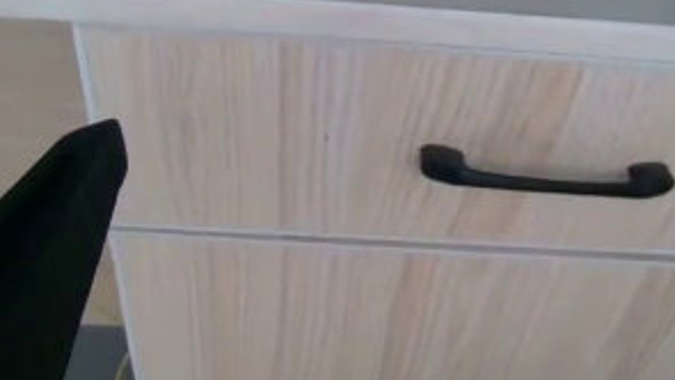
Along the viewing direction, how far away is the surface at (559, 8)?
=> Around 349 mm.
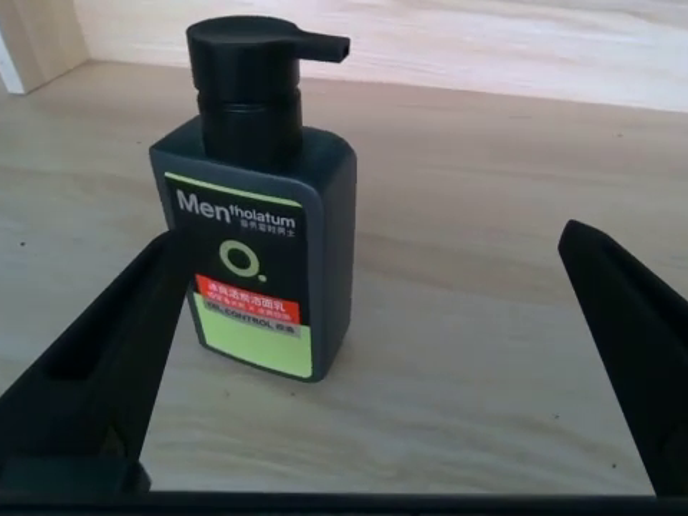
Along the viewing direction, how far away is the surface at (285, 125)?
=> Around 153 mm.
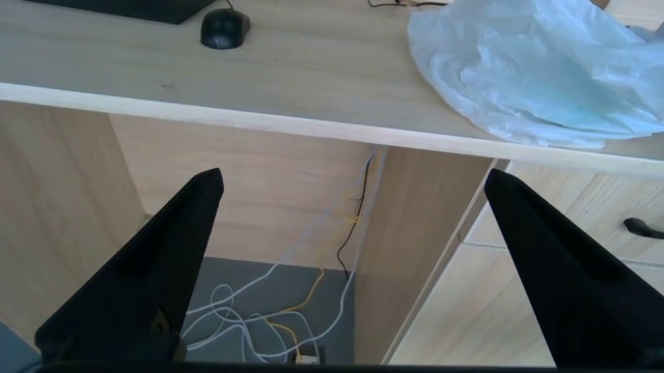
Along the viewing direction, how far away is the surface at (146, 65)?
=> Around 406 mm.
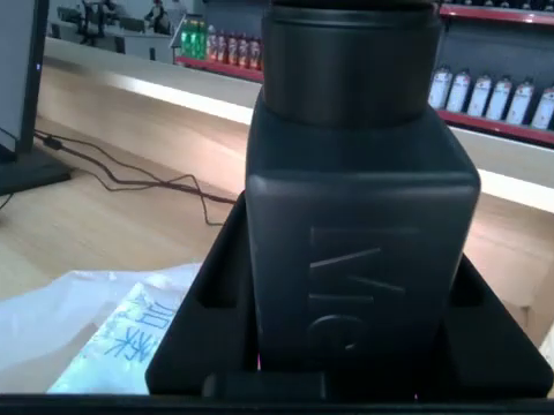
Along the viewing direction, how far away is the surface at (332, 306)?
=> Around 68 mm.
